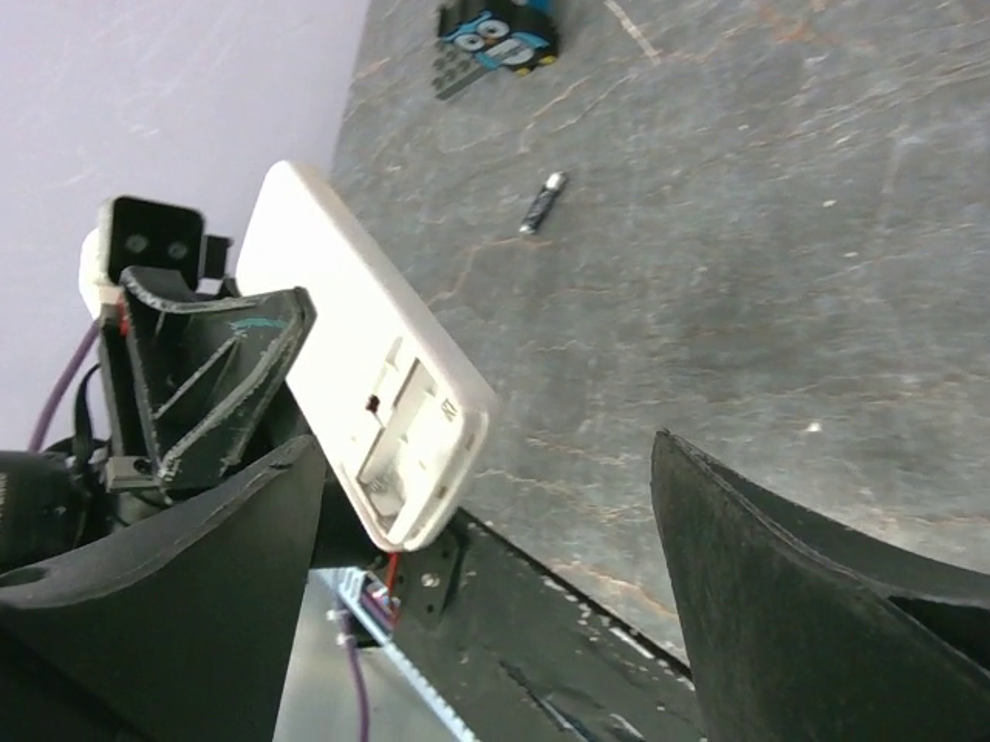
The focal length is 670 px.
Query: Euclidean distance, fingertips → the grey battery at x=556, y=181? Report lengths in mm. Roughly is fine. Reply in plain English.
Result: Straight-line range from the fingertips to the grey battery at x=556, y=181: 297 mm.
